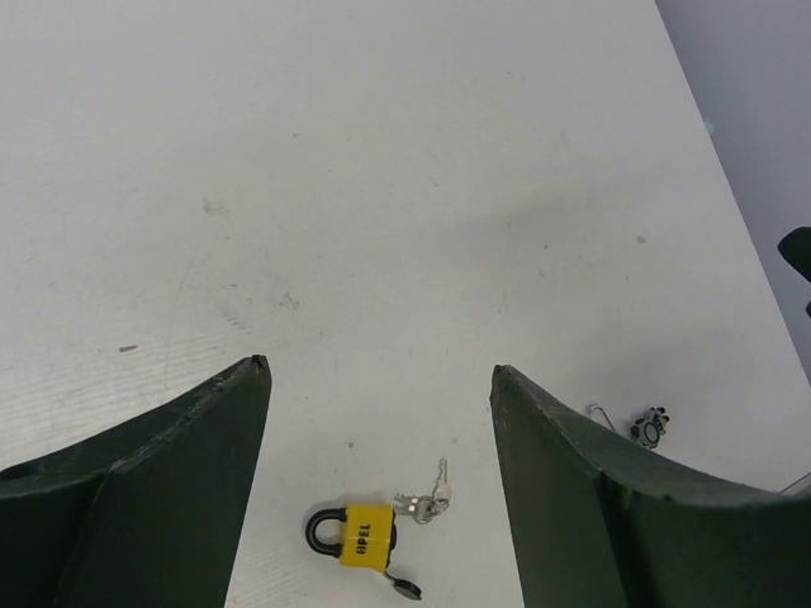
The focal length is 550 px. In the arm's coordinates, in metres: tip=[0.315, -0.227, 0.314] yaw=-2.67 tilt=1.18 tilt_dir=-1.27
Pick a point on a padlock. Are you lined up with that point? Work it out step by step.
Padlock: pixel (364, 547)
Spot straight below the gripper: (242, 426)
Offset right in the image ≈ 0.092 m
Offset up in the image ≈ -0.087 m
Image right, in the arm's axes = (cos(yaw), sin(yaw)) = (cos(-2.67), sin(-2.67)) = (-0.891, -0.454)
Image up, in the arm's axes = (-sin(yaw), cos(yaw)) = (0.454, -0.891)
Move = offset right × image right + offset up × image up = 0.092 × (-0.891, -0.454) + (-0.087) × (0.454, -0.891) = (-0.121, 0.036) m
Goal = tip + move = (0.315, -0.227) + (-0.121, 0.036) = (0.194, -0.191) m
Distance to move = √((-0.121)² + 0.036²) = 0.126 m
Lined up (within 0.02 m)? 0.126 ≥ 0.02, so no
